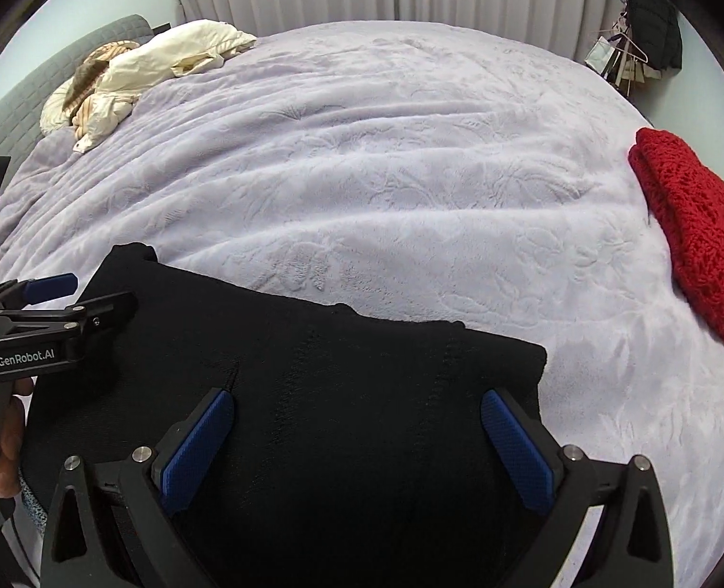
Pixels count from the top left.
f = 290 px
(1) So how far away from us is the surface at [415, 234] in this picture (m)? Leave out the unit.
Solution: 0.158
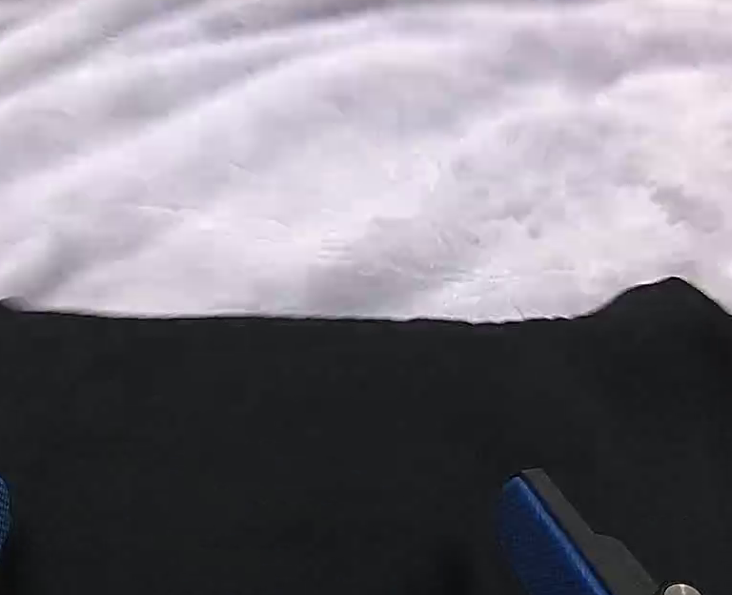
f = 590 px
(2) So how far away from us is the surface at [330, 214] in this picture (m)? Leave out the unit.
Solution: 0.234
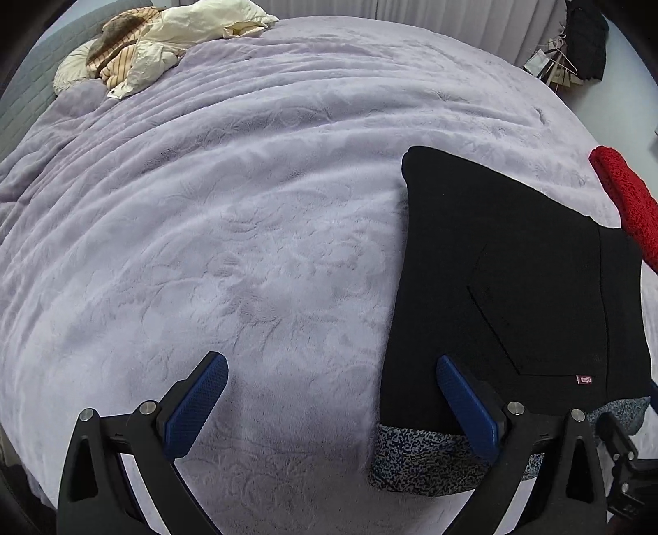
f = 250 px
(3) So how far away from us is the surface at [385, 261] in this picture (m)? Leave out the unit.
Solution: 0.161
